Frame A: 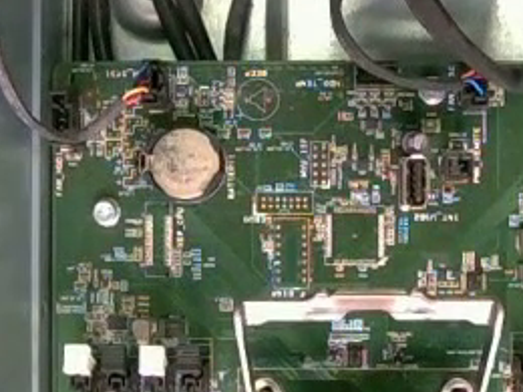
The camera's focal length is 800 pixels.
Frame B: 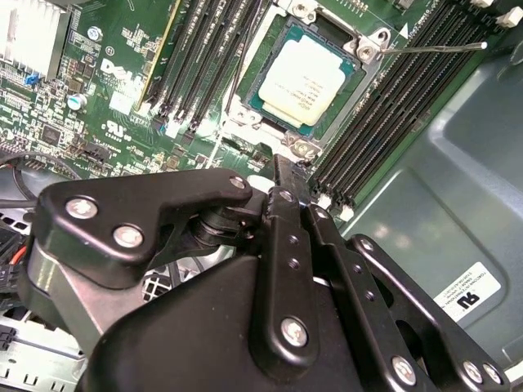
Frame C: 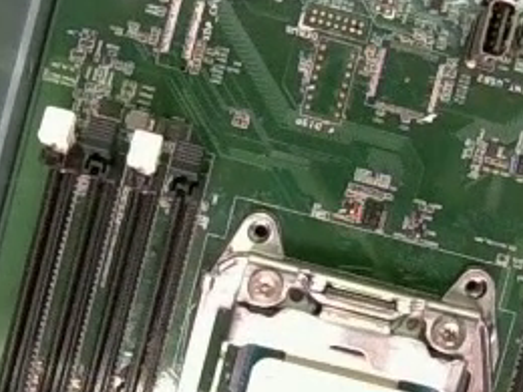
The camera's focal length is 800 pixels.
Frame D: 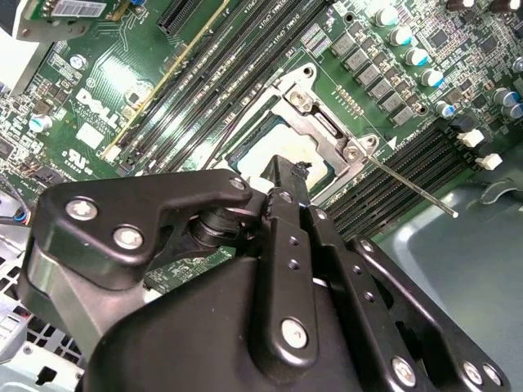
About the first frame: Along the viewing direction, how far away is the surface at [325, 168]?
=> 230 millimeters from the camera.
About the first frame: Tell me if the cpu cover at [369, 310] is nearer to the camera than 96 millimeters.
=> No.
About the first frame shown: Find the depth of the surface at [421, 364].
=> About 227 millimeters.
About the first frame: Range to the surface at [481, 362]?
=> About 220 millimeters from the camera.
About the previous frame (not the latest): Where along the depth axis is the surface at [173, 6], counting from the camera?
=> 200 millimeters, roughly.
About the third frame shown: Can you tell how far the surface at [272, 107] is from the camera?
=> Approximately 199 millimeters.
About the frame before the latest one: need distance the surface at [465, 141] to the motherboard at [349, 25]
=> Estimated: 41 millimeters.
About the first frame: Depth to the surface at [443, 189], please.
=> The depth is 227 millimeters.
